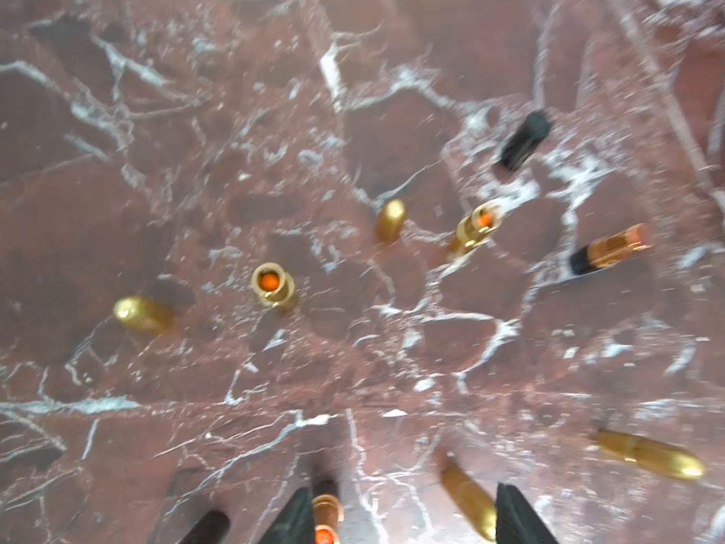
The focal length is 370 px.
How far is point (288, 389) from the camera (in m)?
0.243
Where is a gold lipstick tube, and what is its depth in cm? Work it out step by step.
Pixel: (664, 460)
Edges: (597, 440), (705, 471)
Apparent span = √((705 − 597)² + (471 − 440)²) = 112 px
Real span ≈ 6.9 cm
Depth = focal length × real span / apparent span = 370 × 6.9 / 112 = 22.8 cm
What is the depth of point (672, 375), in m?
0.297
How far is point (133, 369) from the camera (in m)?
0.229
